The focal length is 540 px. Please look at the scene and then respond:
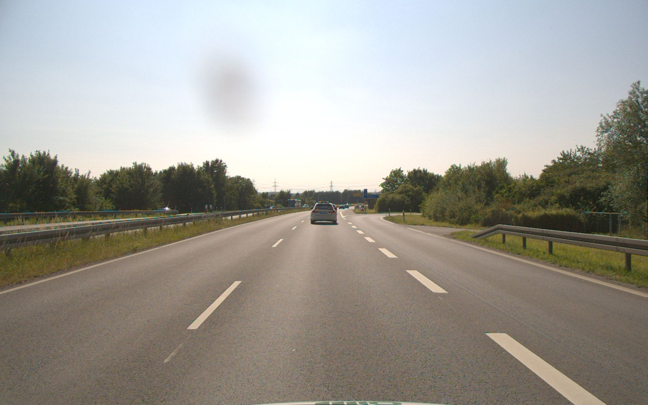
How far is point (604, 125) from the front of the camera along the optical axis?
35908 millimetres

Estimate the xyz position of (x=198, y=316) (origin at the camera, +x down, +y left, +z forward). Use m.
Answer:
(1.48, 1.73, 7.21)

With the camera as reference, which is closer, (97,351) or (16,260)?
(97,351)

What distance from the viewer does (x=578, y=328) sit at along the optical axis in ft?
22.4

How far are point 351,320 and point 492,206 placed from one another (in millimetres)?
42567

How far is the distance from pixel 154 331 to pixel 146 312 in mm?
1178

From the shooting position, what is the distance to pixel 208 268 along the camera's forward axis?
12.4 metres

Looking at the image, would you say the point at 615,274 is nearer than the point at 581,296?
No

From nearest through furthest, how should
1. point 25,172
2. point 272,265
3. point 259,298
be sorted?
point 259,298
point 272,265
point 25,172

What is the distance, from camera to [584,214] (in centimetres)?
4191

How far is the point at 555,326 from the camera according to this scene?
6859 mm

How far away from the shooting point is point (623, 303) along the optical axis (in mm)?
8486

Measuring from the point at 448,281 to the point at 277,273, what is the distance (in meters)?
3.60

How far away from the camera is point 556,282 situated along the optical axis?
423 inches

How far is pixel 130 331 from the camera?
6.38m

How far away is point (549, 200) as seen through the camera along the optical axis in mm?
46738

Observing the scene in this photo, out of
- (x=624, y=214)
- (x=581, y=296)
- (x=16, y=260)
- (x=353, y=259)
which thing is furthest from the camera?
(x=624, y=214)

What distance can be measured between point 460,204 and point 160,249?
1552 inches

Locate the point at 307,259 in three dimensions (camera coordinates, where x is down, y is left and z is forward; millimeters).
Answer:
(1521, 588, 14486)

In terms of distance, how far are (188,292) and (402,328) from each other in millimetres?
4116

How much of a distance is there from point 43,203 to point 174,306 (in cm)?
4534

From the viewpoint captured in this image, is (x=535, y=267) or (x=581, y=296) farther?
(x=535, y=267)

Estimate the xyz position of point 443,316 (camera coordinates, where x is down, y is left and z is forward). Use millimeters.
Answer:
(1527, -1563, 7441)
